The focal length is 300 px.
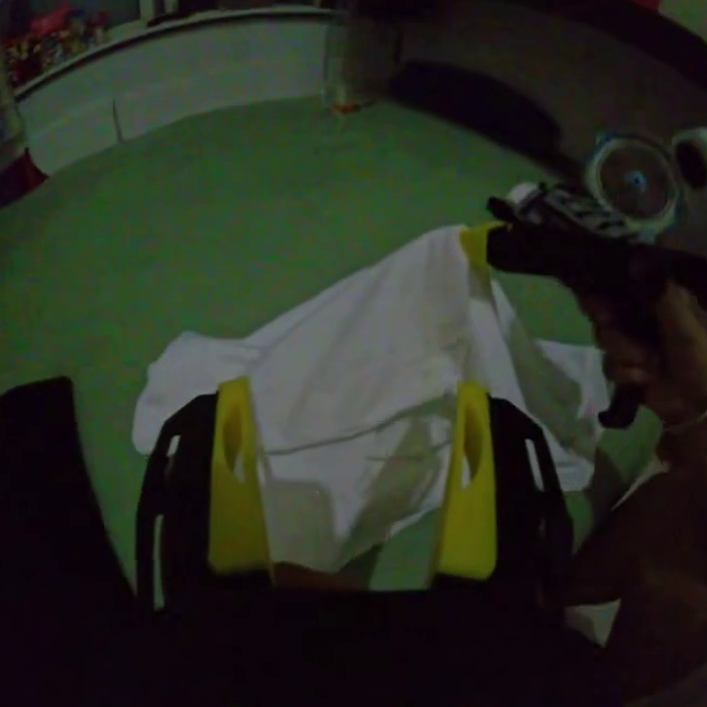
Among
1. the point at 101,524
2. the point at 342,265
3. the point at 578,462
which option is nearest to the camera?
the point at 101,524

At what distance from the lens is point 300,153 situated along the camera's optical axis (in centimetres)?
74.0

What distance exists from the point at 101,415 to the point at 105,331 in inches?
5.60

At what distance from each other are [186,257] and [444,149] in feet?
2.82

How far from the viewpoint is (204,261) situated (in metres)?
0.46

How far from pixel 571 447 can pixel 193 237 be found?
67.5 centimetres

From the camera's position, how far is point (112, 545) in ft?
0.69

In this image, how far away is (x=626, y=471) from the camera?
30.5cm

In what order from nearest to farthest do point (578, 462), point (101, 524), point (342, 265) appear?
point (101, 524)
point (578, 462)
point (342, 265)

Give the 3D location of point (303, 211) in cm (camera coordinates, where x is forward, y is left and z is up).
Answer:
(55.1, 9.5, 27.4)

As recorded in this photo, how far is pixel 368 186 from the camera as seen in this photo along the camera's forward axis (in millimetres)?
629

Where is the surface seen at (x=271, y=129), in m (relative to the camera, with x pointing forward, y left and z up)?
(0.884, 0.280, 0.782)

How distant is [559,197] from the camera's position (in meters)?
0.50

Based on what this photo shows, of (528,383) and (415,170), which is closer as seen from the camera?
(528,383)

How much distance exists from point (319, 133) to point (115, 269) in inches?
29.79

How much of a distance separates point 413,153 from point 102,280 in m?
0.85

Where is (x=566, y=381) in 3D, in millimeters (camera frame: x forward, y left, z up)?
(368, -303, -31)

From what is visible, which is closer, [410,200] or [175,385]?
[175,385]

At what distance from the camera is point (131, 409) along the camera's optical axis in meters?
0.30

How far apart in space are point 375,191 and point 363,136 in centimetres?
42.5

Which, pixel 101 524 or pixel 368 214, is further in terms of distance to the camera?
pixel 368 214

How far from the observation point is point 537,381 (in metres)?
0.36

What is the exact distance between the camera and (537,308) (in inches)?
17.68
